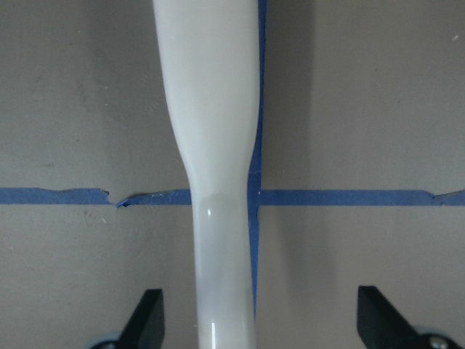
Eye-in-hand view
Measured sideways from the fingers, the position of the white brush handle is 22 mm to the left.
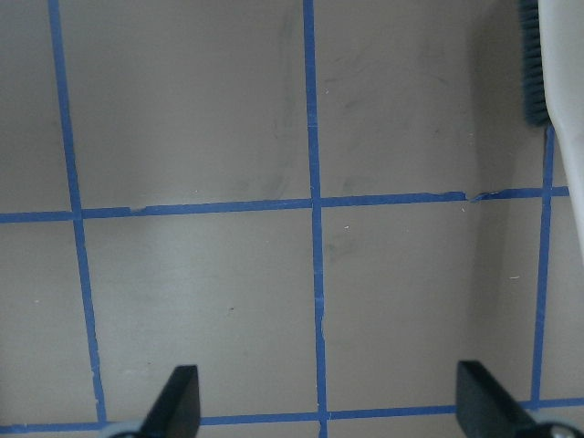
Measured sideways from the fingers, the position of the white brush handle at pixel (560, 15) is 215 mm to the right.
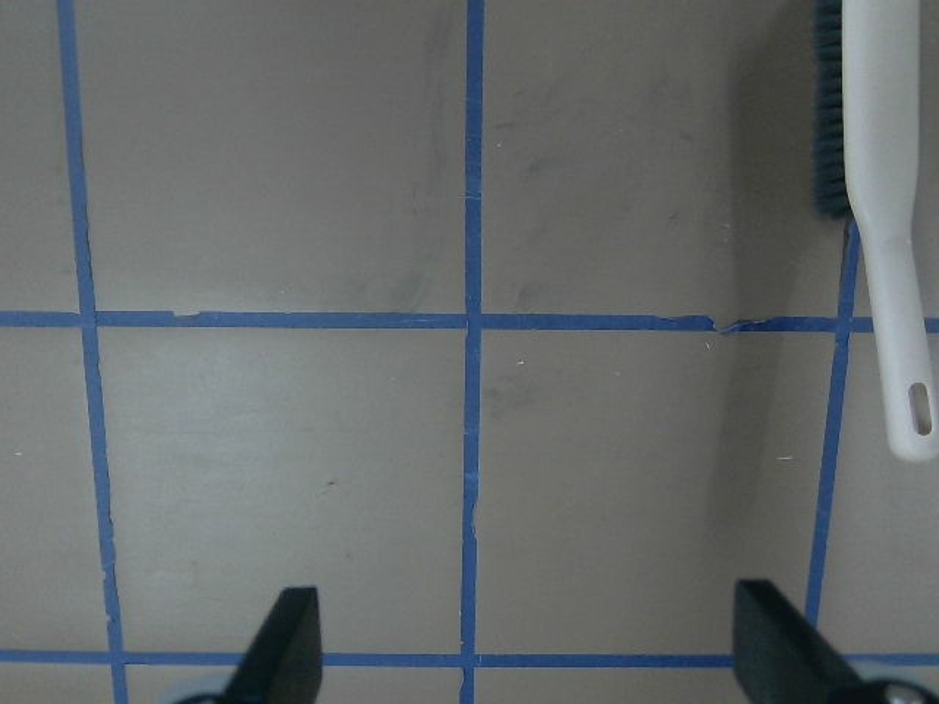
Measured sideways from the fingers, the position of the white brush handle is 202 mm to the right.
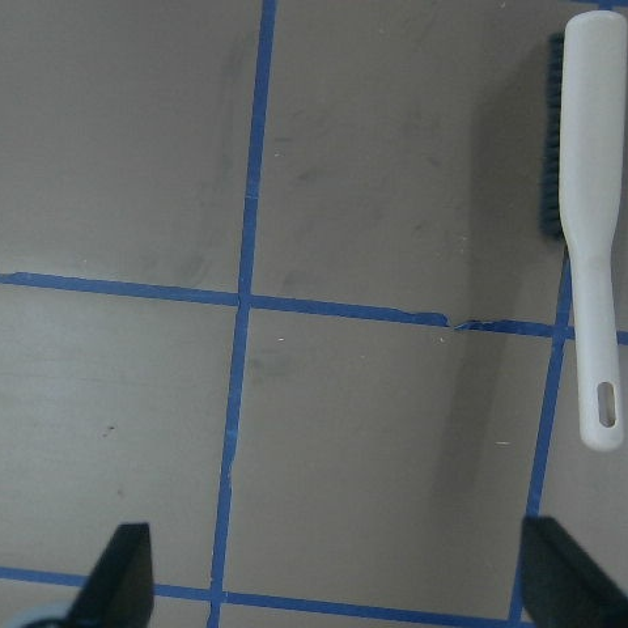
Measured sideways from the fingers, the position of the white brush handle at pixel (597, 33) is 182 mm to the right.
